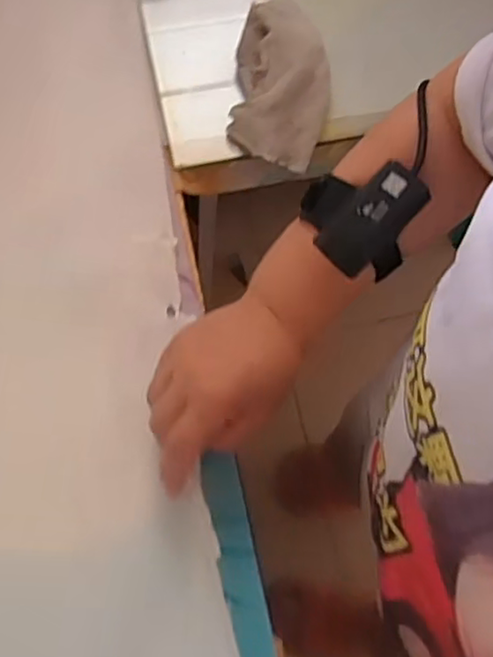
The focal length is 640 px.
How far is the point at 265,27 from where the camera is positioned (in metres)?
0.531

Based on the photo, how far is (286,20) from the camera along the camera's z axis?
523 mm

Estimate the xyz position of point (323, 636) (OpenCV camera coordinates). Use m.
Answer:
(0.120, 0.466, 1.147)

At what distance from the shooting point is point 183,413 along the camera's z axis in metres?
0.406

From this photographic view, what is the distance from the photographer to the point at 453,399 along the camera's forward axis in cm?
26.8

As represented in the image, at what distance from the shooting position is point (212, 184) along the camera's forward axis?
1.821 ft

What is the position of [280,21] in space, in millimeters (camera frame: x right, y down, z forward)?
(29, -277, 524)

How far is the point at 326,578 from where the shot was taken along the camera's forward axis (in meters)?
1.214

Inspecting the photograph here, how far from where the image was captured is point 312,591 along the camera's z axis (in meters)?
1.196

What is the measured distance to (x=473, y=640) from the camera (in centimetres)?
27.1

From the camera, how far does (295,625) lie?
1156mm
